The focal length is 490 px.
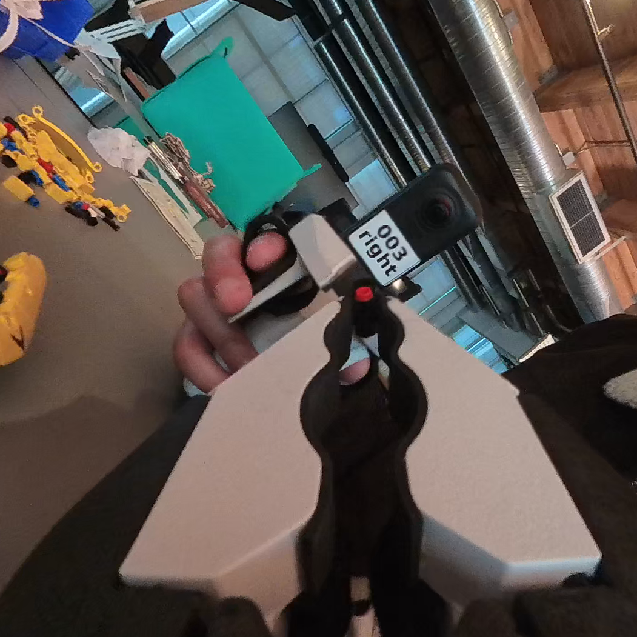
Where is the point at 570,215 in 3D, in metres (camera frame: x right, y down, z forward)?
(2.066, -0.812, 3.780)

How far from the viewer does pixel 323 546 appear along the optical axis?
7.2 cm

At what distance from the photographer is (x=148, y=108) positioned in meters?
1.38

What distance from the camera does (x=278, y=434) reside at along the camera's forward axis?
0.283 ft

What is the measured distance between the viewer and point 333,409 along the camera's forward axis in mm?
110

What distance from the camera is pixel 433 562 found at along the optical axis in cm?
6.8

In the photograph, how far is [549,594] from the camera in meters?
0.06

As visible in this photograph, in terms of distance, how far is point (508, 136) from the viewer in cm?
375.9

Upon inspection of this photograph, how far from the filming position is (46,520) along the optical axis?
0.583 feet

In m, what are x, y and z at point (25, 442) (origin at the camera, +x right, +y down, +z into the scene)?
(-0.108, 0.048, 0.197)

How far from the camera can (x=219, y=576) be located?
2.49 inches

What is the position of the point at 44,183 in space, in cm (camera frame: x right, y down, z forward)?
(-19.8, -9.7, 39.7)
